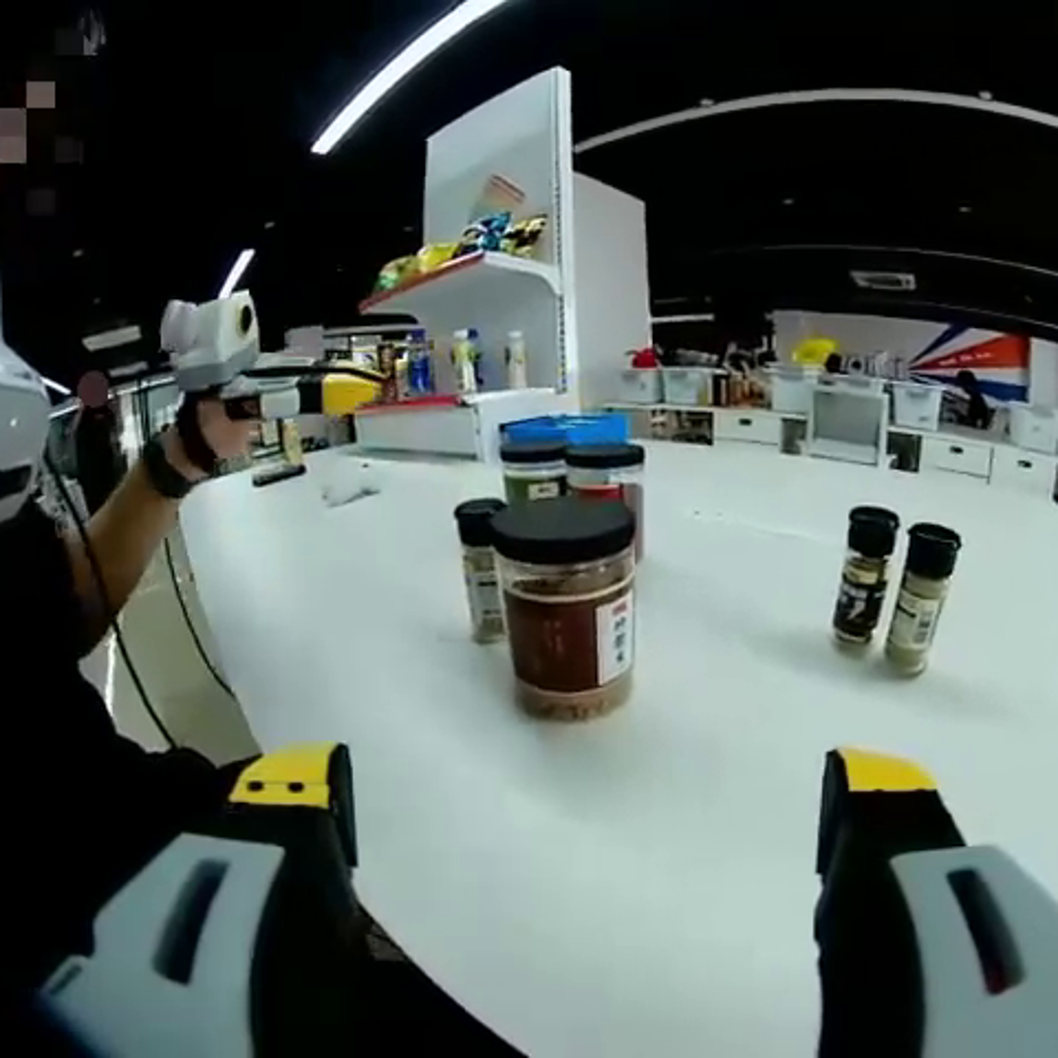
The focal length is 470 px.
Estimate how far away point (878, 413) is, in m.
1.960
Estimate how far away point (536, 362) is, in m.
1.339
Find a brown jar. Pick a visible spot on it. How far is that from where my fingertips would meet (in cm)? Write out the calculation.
Where the fingertips would meet: pixel (628, 719), depth ≈ 12.8 cm
Brown jar: pixel (563, 549), depth ≈ 23.5 cm
Ahead = object depth − fingertip depth = 23.5 − 12.8 = 10.7 cm
Right of the fingertips ≈ -2.5 cm
Down from the fingertips ≈ -4.5 cm
Distance = √(ahead² + right² + down²) = √(10.7² + (-2.5)² + (-4.5)²) = 11.9 cm
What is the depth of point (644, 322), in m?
3.528
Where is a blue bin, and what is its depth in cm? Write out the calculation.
Pixel: (607, 428)
Edges: (503, 428), (627, 428)
Size in pixels = 627 − 503 = 124 px
Physical size ≈ 31.6 cm
Depth = focal length × physical size ÷ size in pixels = 470 × 31.6 ÷ 124 = 119.8 cm
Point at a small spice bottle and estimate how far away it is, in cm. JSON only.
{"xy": [871, 523], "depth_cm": 28.3}
